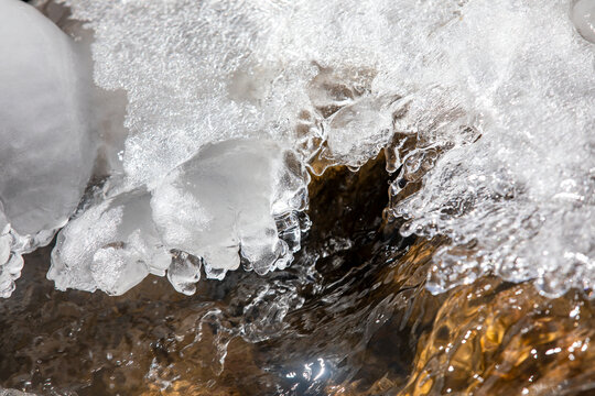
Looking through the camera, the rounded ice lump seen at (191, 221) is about 0.62 m away.
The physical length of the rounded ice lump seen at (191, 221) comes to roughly 0.18 m.
